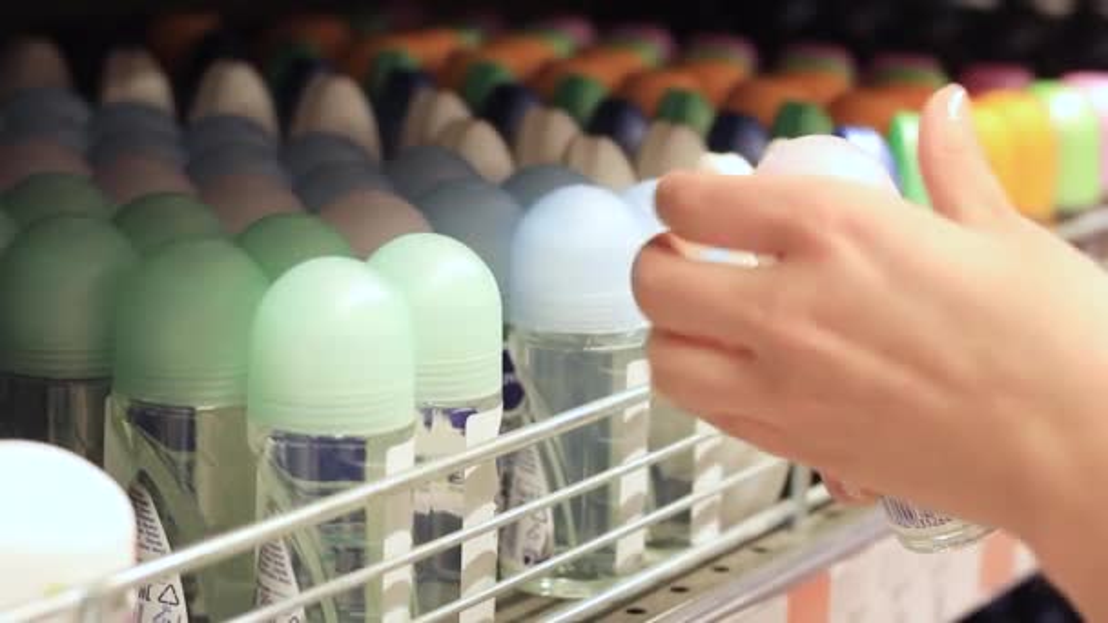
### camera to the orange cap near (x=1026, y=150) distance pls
88.1cm.

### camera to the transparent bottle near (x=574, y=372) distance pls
69.2cm.

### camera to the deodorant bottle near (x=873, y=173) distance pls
66.2cm.

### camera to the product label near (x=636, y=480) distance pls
70.8cm.

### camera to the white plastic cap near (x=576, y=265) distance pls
68.0cm.

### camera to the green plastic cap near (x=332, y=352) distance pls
60.3cm.

